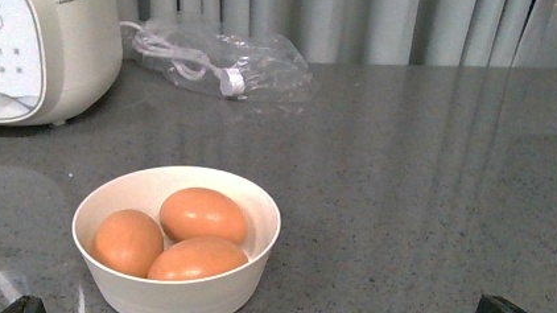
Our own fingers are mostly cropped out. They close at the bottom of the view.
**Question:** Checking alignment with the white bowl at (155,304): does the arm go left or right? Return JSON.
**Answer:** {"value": "left"}

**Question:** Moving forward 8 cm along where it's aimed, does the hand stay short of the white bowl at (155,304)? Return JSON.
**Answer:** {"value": true}

